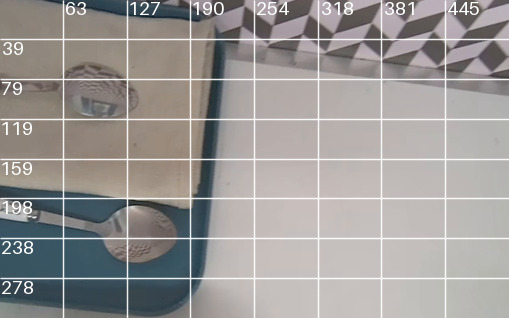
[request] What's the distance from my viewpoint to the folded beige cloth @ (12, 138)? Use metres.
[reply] ~0.282 meters
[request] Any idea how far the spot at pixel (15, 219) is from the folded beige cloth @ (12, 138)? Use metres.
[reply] ~0.055 meters
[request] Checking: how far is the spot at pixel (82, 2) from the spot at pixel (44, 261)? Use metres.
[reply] ~0.193 meters
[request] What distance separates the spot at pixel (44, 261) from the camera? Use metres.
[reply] ~0.266 meters
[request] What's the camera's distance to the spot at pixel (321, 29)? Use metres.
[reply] ~0.368 meters
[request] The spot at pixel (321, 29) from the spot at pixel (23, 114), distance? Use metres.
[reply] ~0.246 meters
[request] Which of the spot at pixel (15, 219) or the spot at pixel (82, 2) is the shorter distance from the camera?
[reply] the spot at pixel (15, 219)
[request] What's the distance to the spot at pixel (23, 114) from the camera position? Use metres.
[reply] ~0.290 meters
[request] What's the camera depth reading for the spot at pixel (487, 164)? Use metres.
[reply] ~0.377 meters
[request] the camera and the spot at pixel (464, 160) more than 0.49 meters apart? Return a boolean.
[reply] false
